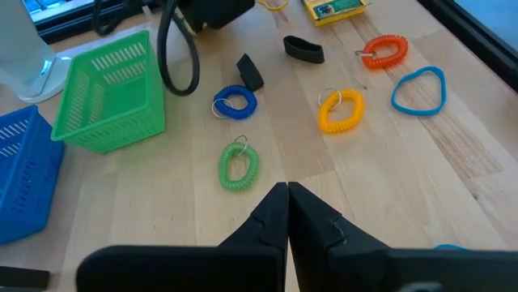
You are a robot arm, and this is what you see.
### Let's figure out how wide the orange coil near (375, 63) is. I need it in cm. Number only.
5.0

